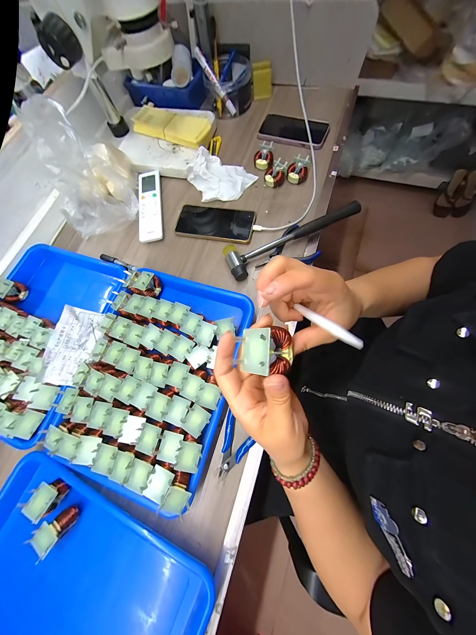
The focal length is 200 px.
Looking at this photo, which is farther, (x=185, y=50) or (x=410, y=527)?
(x=185, y=50)

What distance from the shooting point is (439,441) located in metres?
0.156

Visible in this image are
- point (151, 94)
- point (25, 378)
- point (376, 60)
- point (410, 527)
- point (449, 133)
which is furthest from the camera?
point (449, 133)

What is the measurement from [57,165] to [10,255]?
24.6cm

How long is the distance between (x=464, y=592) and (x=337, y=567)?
117 mm

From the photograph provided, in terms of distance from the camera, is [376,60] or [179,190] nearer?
[179,190]

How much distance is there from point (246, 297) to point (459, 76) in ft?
4.356

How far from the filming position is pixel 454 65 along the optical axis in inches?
30.21

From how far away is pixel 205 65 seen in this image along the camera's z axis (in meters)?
0.468

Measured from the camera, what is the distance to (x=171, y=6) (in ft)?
1.489

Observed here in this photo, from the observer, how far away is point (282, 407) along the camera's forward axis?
15.9cm

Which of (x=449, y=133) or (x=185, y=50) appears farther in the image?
(x=449, y=133)

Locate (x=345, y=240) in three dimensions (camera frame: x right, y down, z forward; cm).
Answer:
(77.3, -55.0, 143.7)

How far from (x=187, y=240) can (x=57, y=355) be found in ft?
1.008

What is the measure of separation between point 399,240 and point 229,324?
5.252 ft

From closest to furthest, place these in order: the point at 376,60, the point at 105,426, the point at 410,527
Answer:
the point at 410,527 → the point at 105,426 → the point at 376,60

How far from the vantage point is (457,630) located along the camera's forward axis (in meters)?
0.117

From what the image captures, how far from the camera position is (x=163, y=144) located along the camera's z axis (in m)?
0.478

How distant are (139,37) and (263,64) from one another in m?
0.304

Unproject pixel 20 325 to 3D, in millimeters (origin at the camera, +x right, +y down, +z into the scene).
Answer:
(-379, 14, 349)

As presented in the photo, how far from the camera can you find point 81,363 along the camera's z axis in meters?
0.329

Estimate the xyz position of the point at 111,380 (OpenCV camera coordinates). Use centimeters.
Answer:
(-19.5, 9.8, 31.0)

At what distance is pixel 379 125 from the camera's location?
109.8cm
